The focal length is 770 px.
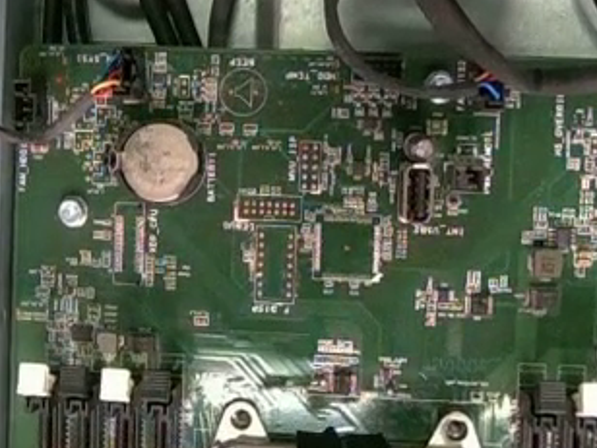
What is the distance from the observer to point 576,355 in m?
0.200

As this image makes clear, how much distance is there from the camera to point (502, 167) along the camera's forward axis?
0.197 metres

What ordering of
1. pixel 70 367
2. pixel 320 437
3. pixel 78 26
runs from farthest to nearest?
pixel 78 26, pixel 70 367, pixel 320 437

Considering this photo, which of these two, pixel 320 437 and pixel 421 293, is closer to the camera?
pixel 320 437

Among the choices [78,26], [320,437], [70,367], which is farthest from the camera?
[78,26]

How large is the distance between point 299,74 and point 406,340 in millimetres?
74

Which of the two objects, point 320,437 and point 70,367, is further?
point 70,367

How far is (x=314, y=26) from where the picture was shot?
20.9cm

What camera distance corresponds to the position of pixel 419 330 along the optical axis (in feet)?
0.661

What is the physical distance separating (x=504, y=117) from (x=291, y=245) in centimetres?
6.4

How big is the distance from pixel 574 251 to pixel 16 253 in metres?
0.146

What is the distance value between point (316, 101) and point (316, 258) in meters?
0.041

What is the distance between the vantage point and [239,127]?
0.653 ft

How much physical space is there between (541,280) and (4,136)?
0.451 feet

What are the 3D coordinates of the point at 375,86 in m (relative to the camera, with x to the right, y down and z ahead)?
(0.020, -0.036, 0.196)

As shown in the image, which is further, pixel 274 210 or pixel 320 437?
pixel 274 210

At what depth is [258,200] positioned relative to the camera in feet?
0.657

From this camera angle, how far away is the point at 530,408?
0.647ft

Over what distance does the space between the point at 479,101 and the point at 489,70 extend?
3.3 centimetres

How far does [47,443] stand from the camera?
20.5 cm

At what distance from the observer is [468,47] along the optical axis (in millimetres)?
150

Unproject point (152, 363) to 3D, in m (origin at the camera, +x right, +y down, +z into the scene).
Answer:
(-0.038, 0.036, 0.204)

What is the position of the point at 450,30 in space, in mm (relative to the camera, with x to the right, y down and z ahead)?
(29, -37, 143)
